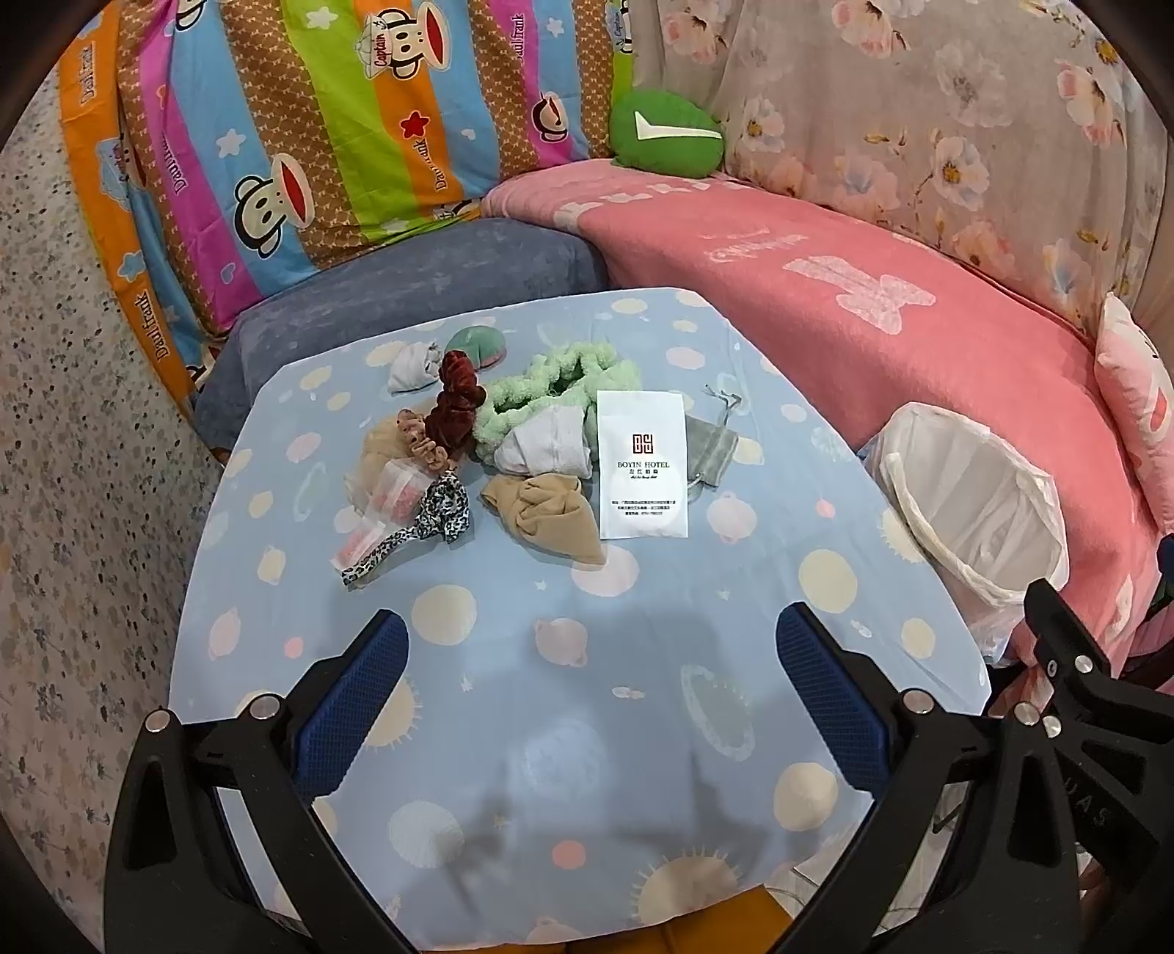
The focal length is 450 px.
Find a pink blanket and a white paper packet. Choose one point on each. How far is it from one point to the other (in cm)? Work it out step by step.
Pink blanket: at (870, 319), depth ≈ 49.9 cm
White paper packet: at (642, 425), depth ≈ 34.2 cm
Offset across the image ≈ 38.3 cm
Depth offset = 49.9 − 34.2 = 15.7 cm
Straight-line distance = √(offset across the image² + depth offset²) = √(38.3² + 15.7²) = 41.4 cm
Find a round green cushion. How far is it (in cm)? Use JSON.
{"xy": [670, 153], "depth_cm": 106.3}
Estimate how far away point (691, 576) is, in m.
0.315
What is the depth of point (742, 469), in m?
0.382
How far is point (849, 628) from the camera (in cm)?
27.5
